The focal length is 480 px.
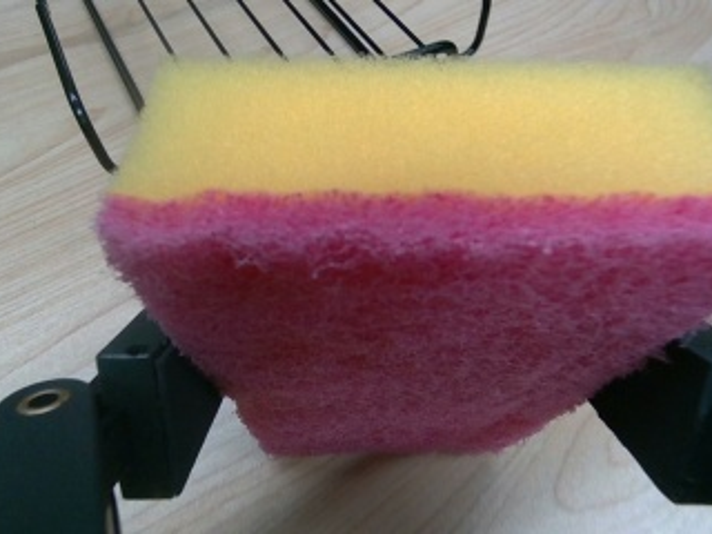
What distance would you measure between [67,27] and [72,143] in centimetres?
8.2

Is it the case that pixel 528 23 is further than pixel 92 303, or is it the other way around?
pixel 528 23

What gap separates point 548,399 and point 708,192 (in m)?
0.049

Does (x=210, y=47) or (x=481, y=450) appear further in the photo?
(x=210, y=47)

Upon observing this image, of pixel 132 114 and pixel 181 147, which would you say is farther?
pixel 132 114

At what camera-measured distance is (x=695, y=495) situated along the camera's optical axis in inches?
2.81

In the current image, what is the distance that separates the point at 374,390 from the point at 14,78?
0.240m

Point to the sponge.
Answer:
(455,323)

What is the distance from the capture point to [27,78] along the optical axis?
21.8 centimetres

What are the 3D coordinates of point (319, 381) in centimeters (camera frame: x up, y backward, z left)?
(-1.6, -6.7, 0.5)

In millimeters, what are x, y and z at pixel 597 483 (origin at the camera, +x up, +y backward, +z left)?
(-64, -141, -71)

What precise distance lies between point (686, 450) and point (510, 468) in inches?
3.15

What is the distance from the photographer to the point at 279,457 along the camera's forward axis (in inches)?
5.57

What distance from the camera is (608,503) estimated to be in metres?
0.139

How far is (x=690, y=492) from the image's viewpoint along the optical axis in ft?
0.234

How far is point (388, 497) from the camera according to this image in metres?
0.137

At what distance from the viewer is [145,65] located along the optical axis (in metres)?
0.226

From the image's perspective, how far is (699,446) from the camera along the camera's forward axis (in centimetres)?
6.9
